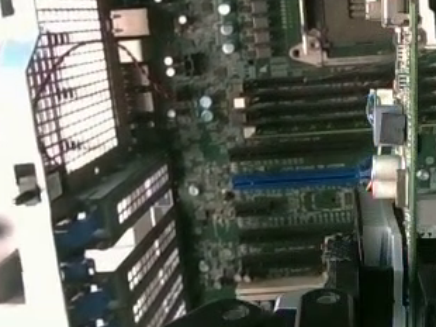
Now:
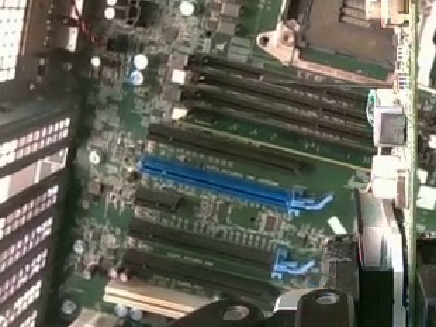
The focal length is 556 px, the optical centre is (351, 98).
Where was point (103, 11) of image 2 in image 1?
[165, 72]
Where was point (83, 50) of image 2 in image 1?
[159, 107]
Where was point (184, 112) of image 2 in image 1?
[253, 129]
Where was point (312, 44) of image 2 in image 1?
[335, 43]
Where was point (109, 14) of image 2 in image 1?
[170, 73]
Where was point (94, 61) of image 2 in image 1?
[170, 113]
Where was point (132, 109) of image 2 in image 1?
[211, 142]
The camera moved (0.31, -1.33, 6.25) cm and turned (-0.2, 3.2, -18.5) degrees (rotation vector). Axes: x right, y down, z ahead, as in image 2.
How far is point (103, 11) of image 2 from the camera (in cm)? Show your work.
Match in image 1: (165, 72)
Lens distortion: small
Without the rotation = (165, 72) rotated by (0.2, -3.2, 18.5) degrees = (149, 6)
Parallax in x = 149 - 103 = 46 px
Pixels from centre = 149 - 351 = -202 px
Depth = (focal length * move right - pixels from centre * move ahead) / parallax = (556 * 0.31 - (-202) * 6.25) / 46 = (172.36 - (-1262.5)) / 46 = 1434.86 / 46 = 31.2 cm
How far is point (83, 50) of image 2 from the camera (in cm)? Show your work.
Match in image 1: (159, 107)
Lens distortion: small
Without the rotation = (159, 107) rotated by (0.2, -3.2, 18.5) degrees = (132, 38)
Parallax in x = 132 - 83 = 49 px
Pixels from centre = 132 - 351 = -219 px
Depth = (focal length * move right - pixels from centre * move ahead) / parallax = (556 * 0.31 - (-219) * 6.25) / 49 = (172.36 - (-1368.75)) / 49 = 1541.11 / 49 = 31.5 cm
